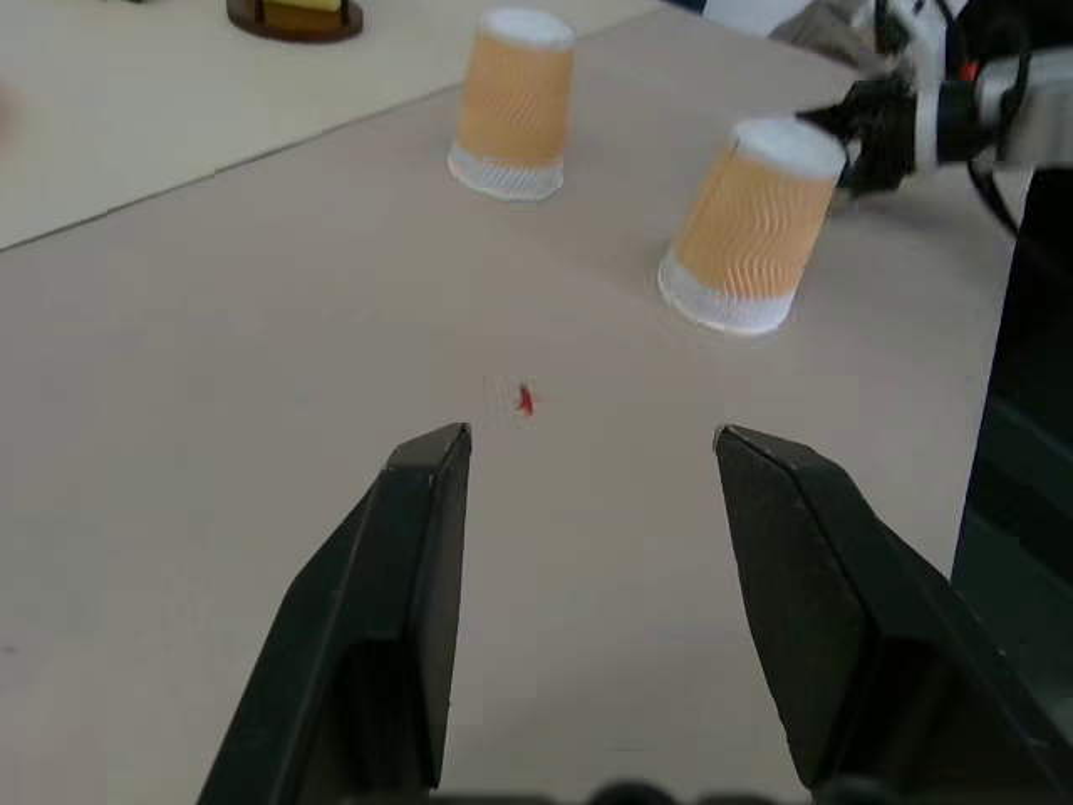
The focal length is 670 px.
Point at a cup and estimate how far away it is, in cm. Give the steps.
Position in the image: (731, 267)
Edge pixels: (710, 325), (790, 117)
Apparent size = sqrt((790 - 710)^2 + (325 - 117)^2) = 223 px
Actual size: about 10.3 cm
Depth = focal length * actual size / apparent size = 670 * 10.3 / 223 = 30.9 cm
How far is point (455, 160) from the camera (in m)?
0.381
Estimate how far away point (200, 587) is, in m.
0.198
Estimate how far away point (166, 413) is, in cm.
23.9
